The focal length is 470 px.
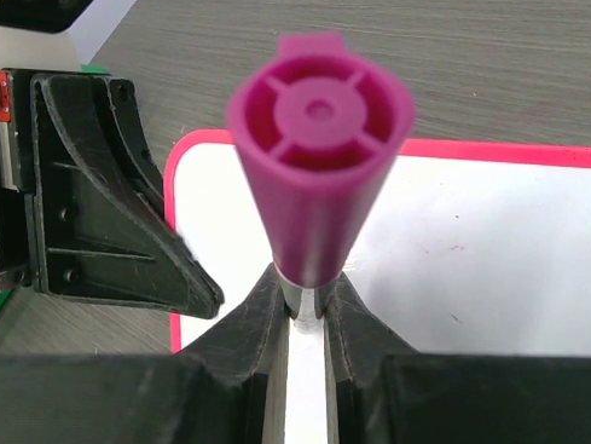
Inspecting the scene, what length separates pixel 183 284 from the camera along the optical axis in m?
0.212

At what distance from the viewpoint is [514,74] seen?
362 millimetres

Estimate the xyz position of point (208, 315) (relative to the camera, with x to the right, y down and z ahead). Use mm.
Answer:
(-39, 41, 212)

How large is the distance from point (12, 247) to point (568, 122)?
35.0cm

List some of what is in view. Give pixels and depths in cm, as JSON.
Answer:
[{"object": "marker", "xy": [320, 132], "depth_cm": 4.9}]

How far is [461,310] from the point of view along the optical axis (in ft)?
0.543

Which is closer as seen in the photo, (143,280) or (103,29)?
(143,280)

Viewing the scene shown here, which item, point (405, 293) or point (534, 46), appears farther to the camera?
point (534, 46)

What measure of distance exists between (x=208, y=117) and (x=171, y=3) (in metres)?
0.235

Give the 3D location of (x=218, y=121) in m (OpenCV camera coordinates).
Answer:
(-0.078, -0.102, 0.484)

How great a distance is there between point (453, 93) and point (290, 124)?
1.198 feet

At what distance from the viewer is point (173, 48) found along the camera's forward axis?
576mm

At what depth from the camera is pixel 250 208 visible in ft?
0.639

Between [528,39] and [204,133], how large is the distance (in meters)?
0.304

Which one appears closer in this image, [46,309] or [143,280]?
[143,280]

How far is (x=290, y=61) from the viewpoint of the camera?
0.163 feet

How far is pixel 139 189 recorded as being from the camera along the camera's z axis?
225 mm

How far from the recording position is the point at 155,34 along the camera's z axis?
607mm
